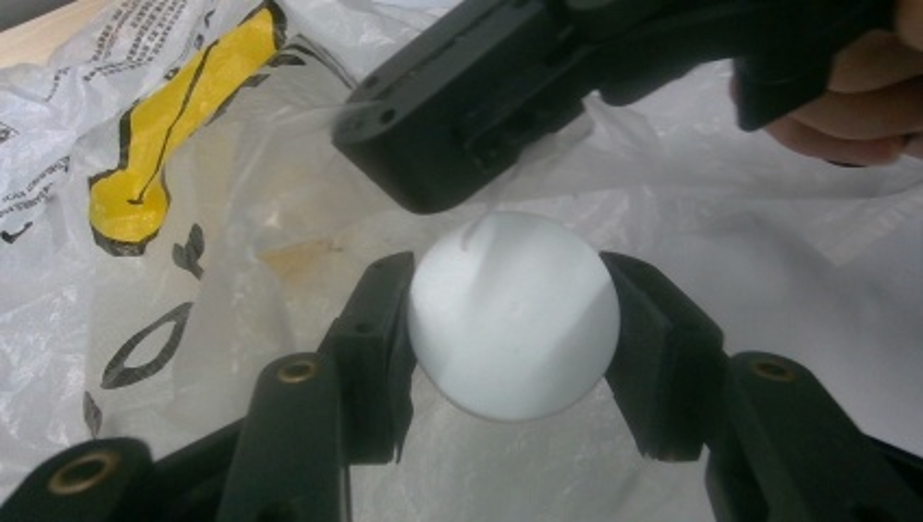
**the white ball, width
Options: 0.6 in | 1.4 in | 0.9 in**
1.4 in

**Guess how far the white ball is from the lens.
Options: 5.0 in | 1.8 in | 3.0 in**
3.0 in

